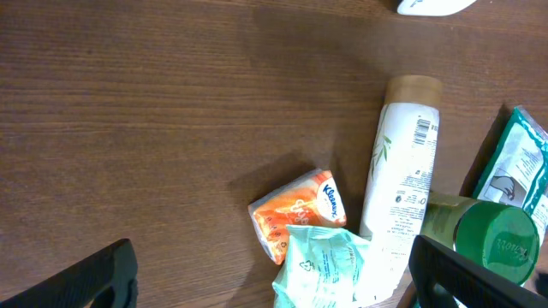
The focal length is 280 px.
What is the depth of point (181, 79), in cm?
22.3
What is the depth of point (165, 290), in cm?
21.9
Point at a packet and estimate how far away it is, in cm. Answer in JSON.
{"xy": [314, 283], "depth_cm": 21.3}
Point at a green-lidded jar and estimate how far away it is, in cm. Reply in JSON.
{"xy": [485, 229], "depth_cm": 21.7}
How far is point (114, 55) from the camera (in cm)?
20.8
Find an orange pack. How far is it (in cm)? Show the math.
Location: (303, 204)
Edge pixels: (258, 238), (338, 192)
Span in the image = sqrt((338 - 258)^2 + (238 - 192)^2) = 92 px
Real span: about 7.7 cm
Distance = focal length * real span / span in the image = 280 * 7.7 / 92 = 23.4 cm
